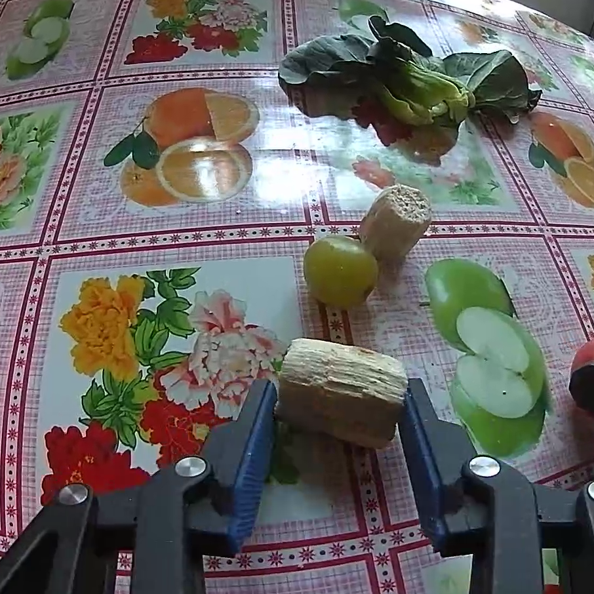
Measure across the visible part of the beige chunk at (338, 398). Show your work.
Real span ≈ 2.7 cm
Opposite edges: (329, 433), (353, 346)
Span in pixels = √((353 − 329)² + (433 − 346)²) = 90 px
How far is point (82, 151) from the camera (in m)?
0.174
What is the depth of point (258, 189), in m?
0.178
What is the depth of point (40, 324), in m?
0.127
